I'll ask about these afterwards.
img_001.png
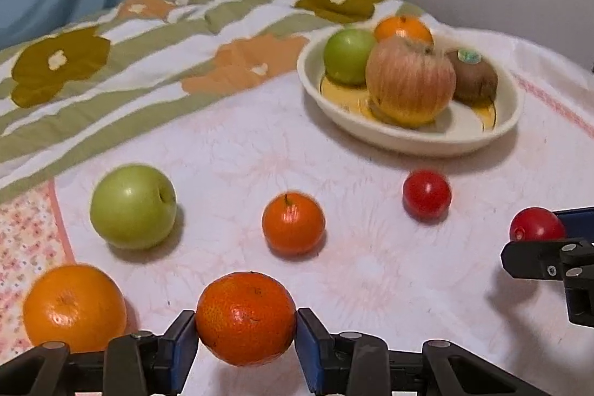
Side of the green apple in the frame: left.
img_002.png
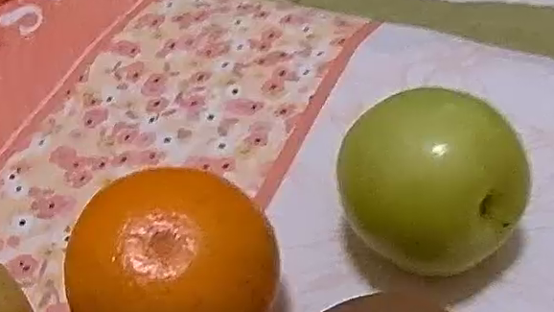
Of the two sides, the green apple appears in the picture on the right.
